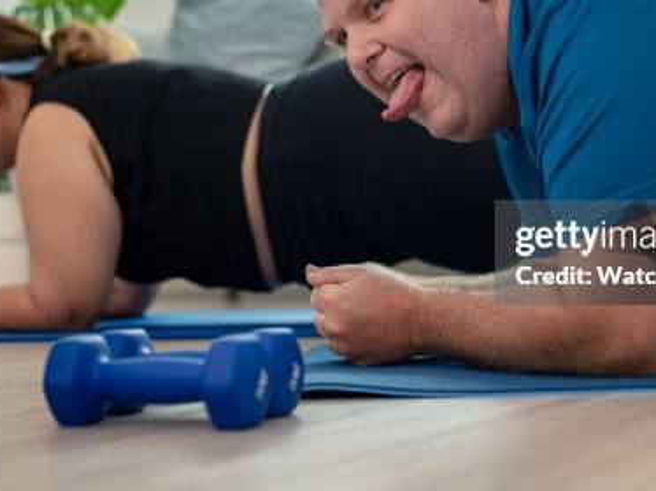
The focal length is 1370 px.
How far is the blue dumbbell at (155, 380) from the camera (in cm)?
120.7
